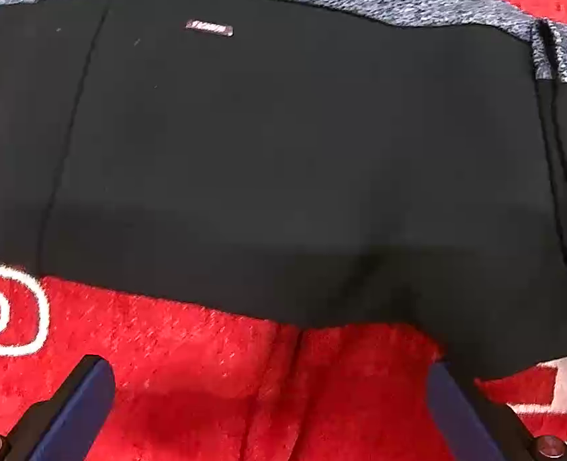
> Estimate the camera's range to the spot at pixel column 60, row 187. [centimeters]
16.1 centimeters.
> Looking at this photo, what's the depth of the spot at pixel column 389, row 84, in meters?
0.194 meters.
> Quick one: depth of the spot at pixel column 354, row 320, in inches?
6.6 inches.
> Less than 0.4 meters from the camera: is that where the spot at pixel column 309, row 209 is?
Yes.
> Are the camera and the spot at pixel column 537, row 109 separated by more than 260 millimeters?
No.
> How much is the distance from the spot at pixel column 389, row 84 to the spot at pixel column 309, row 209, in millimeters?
79 millimeters.
